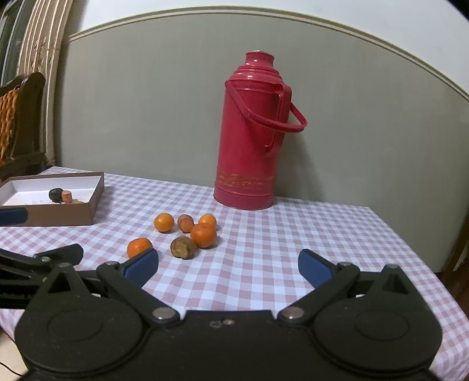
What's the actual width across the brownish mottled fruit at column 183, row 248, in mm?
37 mm

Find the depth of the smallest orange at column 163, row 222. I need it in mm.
363 mm

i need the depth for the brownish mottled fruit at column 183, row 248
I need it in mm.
304 mm

